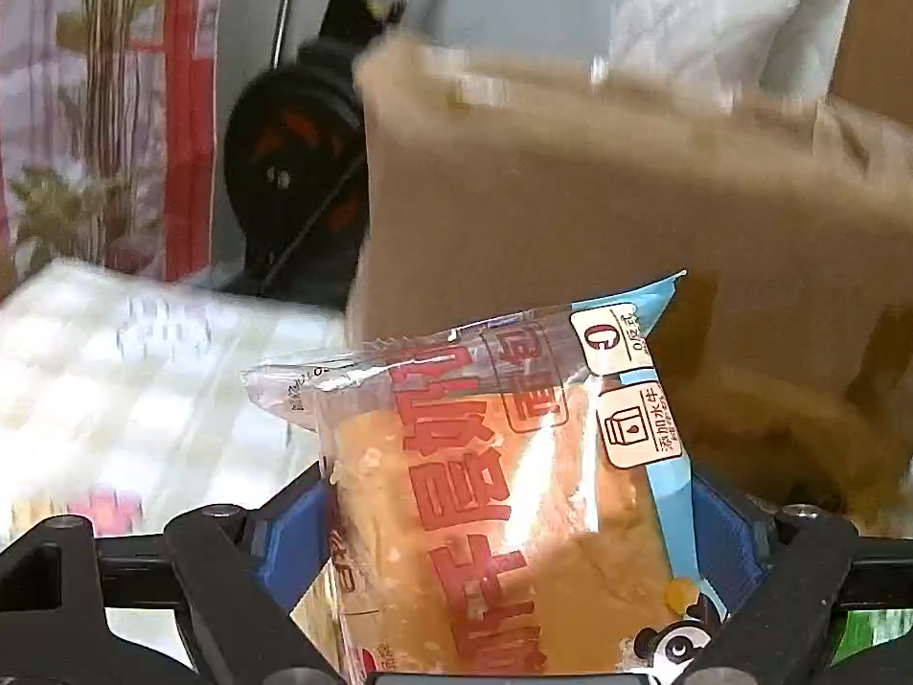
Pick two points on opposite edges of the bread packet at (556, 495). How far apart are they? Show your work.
Actual size ≈ 6.8 cm
Opposite edges: (331, 544), (689, 467)
Apparent size = √((689 - 331)² + (544 - 467)²) = 366 px
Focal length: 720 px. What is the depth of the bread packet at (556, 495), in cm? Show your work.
Depth = focal length × actual size / apparent size = 720 × 6.8 / 366 = 13.4 cm
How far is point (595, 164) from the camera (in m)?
0.25
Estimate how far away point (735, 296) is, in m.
0.28
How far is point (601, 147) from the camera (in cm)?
24.9
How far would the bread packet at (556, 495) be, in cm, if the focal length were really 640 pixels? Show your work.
Depth = focal length × actual size / apparent size = 640 × 6.8 / 366 = 11.9 cm
